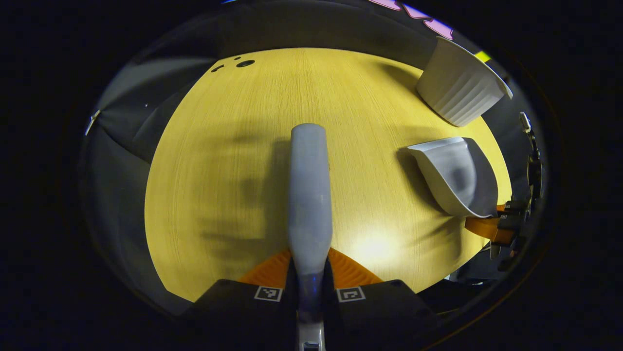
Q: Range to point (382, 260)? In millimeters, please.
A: 155 mm
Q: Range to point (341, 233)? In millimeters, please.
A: 165 mm
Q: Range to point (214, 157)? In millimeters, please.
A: 191 mm
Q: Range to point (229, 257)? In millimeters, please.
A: 149 mm
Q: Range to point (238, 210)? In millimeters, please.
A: 169 mm
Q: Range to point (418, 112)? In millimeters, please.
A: 241 mm
